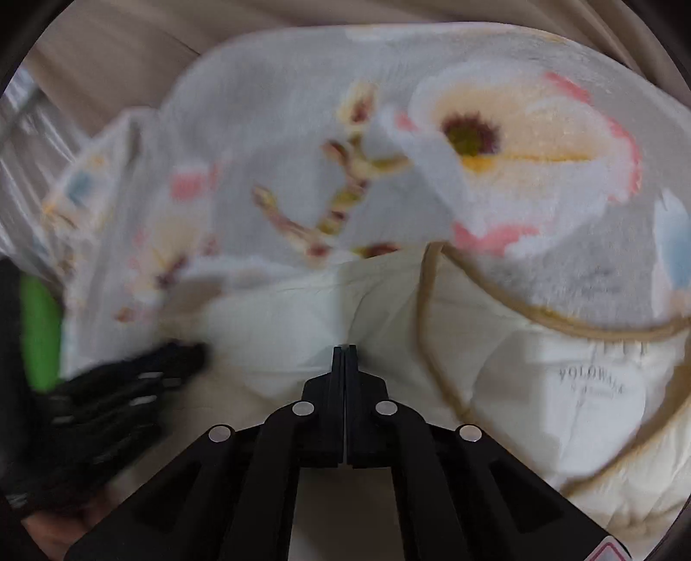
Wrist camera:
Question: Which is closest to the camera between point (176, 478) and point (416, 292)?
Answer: It looks like point (176, 478) is nearer.

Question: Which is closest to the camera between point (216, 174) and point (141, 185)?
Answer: It looks like point (216, 174) is nearer.

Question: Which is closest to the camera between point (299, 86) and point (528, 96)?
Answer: It looks like point (528, 96) is nearer.

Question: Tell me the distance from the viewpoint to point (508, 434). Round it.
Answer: Roughly 10cm.

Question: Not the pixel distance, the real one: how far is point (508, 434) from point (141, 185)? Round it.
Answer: Somewhere around 53cm.

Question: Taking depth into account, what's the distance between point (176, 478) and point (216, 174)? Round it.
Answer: They're about 27cm apart.

